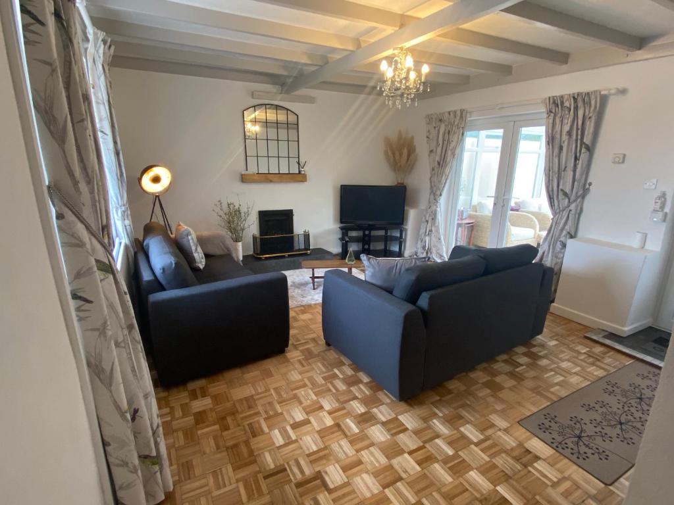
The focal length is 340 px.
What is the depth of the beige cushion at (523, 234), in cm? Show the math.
Edge pixels: (510, 233), (534, 234)
Real size ≈ 31.5 cm
Size in pixels = √((534 − 510)² + (234 − 233)²) = 24 px
Distance = focal length × real size / size in pixels = 340 × 31.5 / 24 = 446.2 cm
